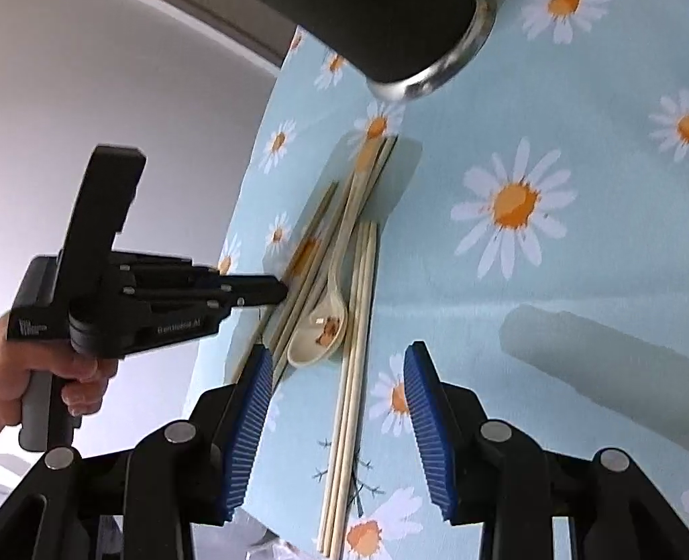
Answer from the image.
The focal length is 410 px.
Q: Pick the farther one: the surface at (221, 159) or the surface at (153, 302).
A. the surface at (153, 302)
B. the surface at (221, 159)
A: B. the surface at (221, 159)
Q: How much extra distance from the camera does the surface at (5, 215) have compared with the surface at (497, 19)?
A. 48.4cm
B. 75.8cm
C. 31.0cm
A: B. 75.8cm
Q: Which of the surface at (44, 400) and the surface at (528, 361) is at the greater distance from the camera?
A. the surface at (44, 400)
B. the surface at (528, 361)
A: A. the surface at (44, 400)
